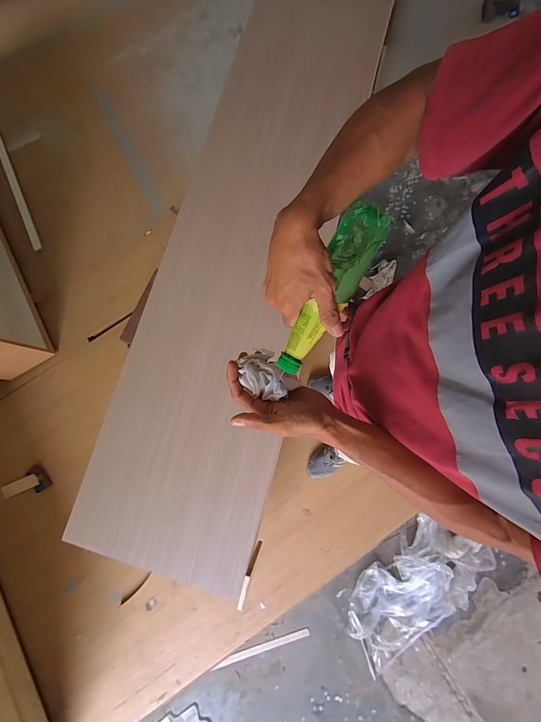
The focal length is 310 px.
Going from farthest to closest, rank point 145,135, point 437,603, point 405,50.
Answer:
point 145,135 → point 405,50 → point 437,603

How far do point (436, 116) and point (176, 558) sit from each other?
1.201 meters

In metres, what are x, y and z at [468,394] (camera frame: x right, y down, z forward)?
(0.178, 0.029, 0.268)

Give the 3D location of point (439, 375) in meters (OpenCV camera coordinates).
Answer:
(0.173, 0.014, 0.305)

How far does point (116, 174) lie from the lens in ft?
5.417

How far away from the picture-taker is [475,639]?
4.027 feet

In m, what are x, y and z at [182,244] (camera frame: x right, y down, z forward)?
(-0.334, -0.451, 1.169)

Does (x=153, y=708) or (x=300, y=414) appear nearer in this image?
(x=300, y=414)

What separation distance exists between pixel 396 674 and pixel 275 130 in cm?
228.0

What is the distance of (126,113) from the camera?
169.8 cm

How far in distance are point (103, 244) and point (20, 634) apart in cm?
175.3

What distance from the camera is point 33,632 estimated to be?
4.391 ft

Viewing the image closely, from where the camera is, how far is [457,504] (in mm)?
357

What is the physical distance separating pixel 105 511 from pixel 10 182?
1.826 metres

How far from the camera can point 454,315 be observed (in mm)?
273

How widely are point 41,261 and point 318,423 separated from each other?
6.040 ft

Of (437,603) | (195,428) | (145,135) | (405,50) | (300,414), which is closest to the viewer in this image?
(300,414)

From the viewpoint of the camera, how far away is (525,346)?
20.6 centimetres

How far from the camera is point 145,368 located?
104.0 cm

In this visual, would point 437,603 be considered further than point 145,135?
No

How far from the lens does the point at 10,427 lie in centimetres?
146.0

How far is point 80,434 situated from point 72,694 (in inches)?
37.85

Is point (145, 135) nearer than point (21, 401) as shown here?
No
